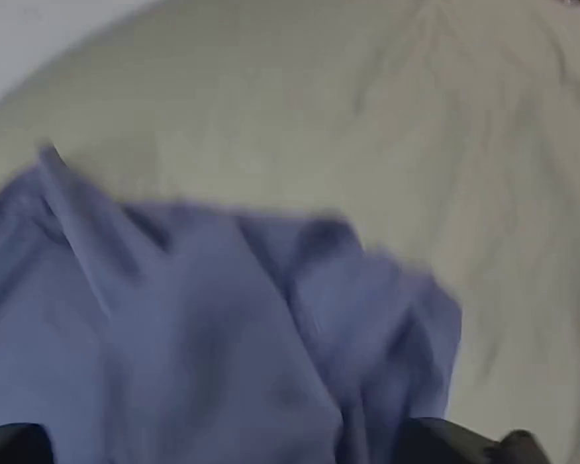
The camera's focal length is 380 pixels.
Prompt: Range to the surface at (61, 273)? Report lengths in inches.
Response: 10.8 in

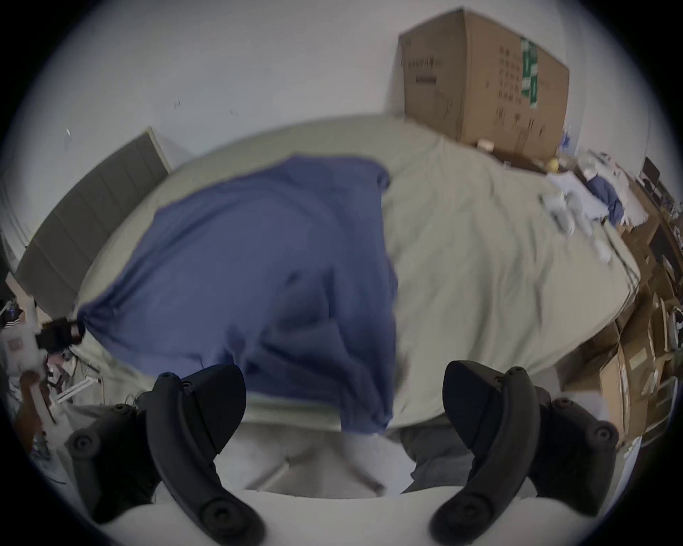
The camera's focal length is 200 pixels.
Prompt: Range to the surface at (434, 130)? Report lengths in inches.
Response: 23.1 in

